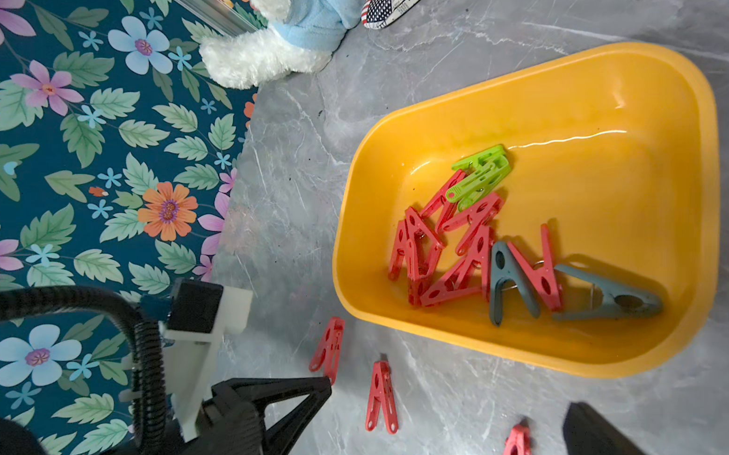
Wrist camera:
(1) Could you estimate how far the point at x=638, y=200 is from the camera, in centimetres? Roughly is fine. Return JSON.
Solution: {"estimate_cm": 18}
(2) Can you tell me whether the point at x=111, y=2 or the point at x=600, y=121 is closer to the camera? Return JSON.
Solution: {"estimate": "point at x=600, y=121"}
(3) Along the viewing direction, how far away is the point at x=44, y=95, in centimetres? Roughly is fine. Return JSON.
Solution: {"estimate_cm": 55}
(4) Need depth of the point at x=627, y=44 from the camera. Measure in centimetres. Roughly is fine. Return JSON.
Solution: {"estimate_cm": 15}
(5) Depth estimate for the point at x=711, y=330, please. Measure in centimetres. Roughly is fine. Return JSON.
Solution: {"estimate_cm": 15}
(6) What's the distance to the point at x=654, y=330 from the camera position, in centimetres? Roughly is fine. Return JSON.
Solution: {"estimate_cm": 15}
